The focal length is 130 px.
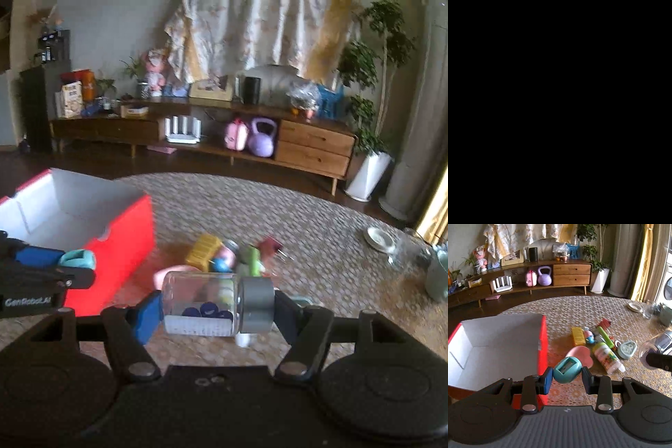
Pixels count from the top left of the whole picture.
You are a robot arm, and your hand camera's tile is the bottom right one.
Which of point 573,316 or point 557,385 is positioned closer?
point 557,385

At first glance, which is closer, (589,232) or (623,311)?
(623,311)

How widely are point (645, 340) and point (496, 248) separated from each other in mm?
1878

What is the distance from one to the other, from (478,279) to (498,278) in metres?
0.304

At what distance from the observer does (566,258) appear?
1507 millimetres

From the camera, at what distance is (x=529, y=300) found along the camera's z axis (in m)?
1.684

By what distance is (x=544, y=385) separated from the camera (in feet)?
0.330

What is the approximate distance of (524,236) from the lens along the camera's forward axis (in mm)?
1262

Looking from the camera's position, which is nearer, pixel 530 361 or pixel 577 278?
pixel 530 361

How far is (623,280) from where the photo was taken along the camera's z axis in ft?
5.203

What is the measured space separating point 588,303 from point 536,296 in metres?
1.313

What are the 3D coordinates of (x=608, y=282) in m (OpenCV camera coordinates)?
(0.771, -0.882, 1.871)

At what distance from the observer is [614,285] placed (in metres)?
1.735

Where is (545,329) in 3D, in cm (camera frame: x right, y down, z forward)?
(-3.6, -1.7, 33.0)

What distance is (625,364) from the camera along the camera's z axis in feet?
1.087

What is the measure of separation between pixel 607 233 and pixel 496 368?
6.567ft

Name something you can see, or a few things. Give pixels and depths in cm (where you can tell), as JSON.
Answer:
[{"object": "open red box", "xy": [543, 344]}, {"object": "correction tape", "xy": [627, 349], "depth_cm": 34.9}, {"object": "yellow box", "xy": [577, 336], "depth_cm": 37.4}, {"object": "lace-covered round table", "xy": [645, 379]}, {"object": "pink heart bowl", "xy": [583, 355], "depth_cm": 34.1}, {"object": "glass", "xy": [648, 310]}]

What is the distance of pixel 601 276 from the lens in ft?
5.262
